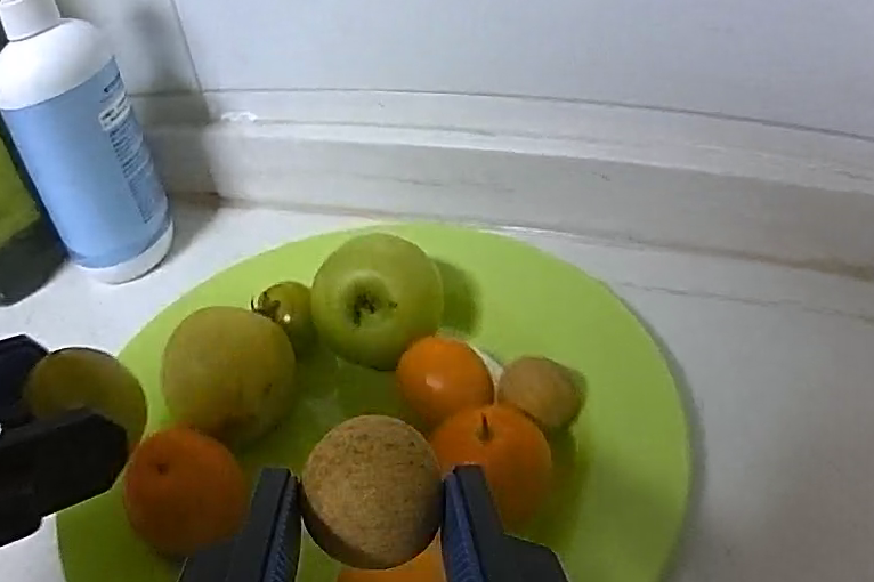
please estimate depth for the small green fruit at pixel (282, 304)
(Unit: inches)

Somewhere near 10.7 inches.

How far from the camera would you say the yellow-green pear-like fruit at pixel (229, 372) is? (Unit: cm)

It's about 23.1 centimeters away.

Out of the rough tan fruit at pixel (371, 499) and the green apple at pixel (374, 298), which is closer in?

The rough tan fruit is closer.

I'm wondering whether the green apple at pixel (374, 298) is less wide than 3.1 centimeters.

No

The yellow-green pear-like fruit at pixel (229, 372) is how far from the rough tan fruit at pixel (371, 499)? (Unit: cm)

13.0 centimeters or so.

